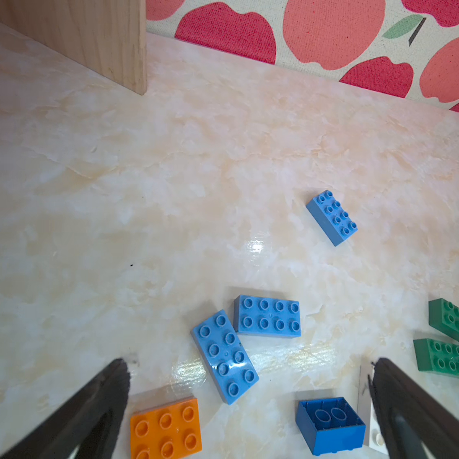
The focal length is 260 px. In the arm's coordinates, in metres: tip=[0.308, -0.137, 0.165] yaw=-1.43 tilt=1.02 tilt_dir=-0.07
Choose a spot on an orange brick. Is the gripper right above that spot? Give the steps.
Orange brick: pixel (166, 427)
Where the gripper would land: (196, 375)
Gap right in the image: about -0.021 m
Gap up in the image: about -0.031 m
Image right, in the arm's axes = (cos(yaw), sin(yaw)) = (cos(-1.43), sin(-1.43)) = (0.140, -0.990)
Image up, in the arm's axes = (-sin(yaw), cos(yaw)) = (0.990, 0.140)
Move = gap right * image right + gap up * image up = -0.021 * (0.140, -0.990) + (-0.031) * (0.990, 0.140) = (-0.034, 0.016) m
Target = tip + move = (0.308, -0.137) + (-0.034, 0.016) = (0.274, -0.121) m
Distance to move = sqrt((-0.034)^2 + 0.016^2) = 0.038 m
Lined up (within 0.02 m)? 0.038 >= 0.02, so no
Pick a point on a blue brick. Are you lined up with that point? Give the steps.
Blue brick: pixel (233, 371)
Where the gripper would land: (196, 375)
Gap right in the image: about 0.029 m
Gap up in the image: about 0.002 m
Image right, in the arm's axes = (cos(yaw), sin(yaw)) = (cos(-1.43), sin(-1.43)) = (0.140, -0.990)
Image up, in the arm's axes = (-sin(yaw), cos(yaw)) = (0.990, 0.140)
Move = gap right * image right + gap up * image up = 0.029 * (0.140, -0.990) + 0.002 * (0.990, 0.140) = (0.006, -0.028) m
Target = tip + move = (0.308, -0.137) + (0.006, -0.028) = (0.314, -0.165) m
Distance to move = sqrt(0.006^2 + (-0.028)^2) = 0.029 m
Lined up (within 0.02 m)? 0.029 >= 0.02, so no
